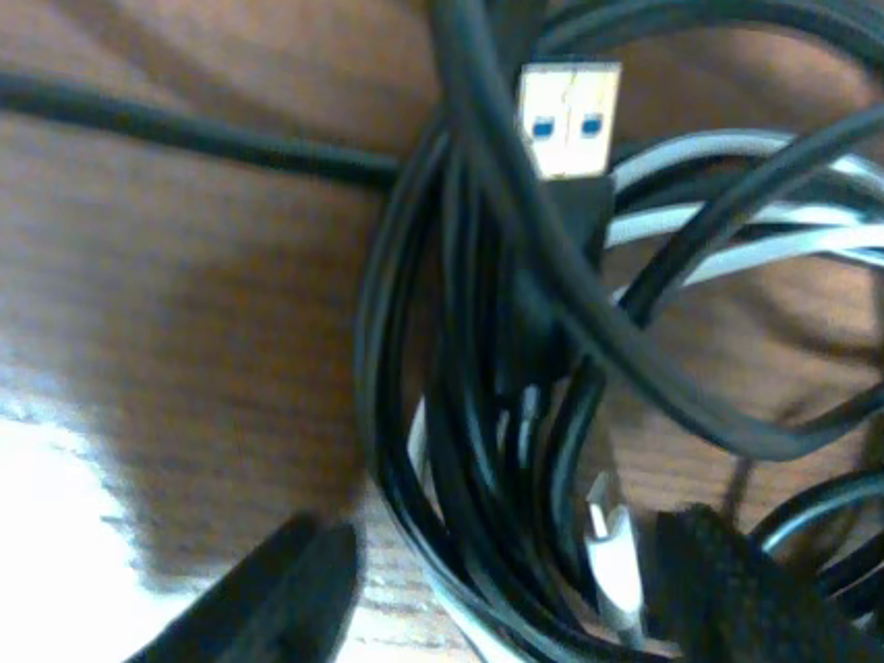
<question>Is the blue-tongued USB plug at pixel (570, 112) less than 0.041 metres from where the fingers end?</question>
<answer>No</answer>
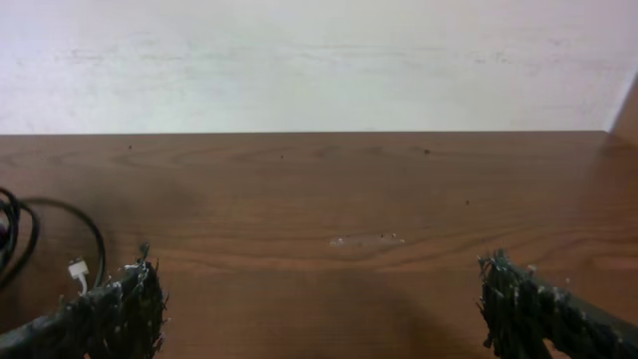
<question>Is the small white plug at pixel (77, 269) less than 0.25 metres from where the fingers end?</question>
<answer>No</answer>
